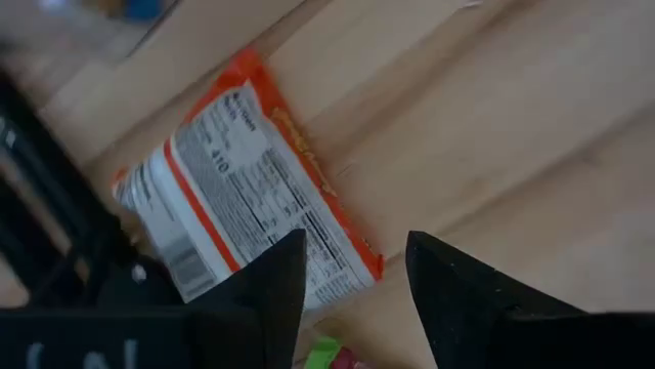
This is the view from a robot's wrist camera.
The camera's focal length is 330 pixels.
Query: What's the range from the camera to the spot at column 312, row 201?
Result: 16.7 centimeters.
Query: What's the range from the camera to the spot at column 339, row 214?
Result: 17.1 centimeters.
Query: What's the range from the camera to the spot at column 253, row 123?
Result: 16.6 centimeters.
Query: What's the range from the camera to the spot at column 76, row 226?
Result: 21.2 centimeters.
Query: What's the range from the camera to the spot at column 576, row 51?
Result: 16.1 centimeters.
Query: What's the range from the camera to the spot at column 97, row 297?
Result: 20.1 centimeters.
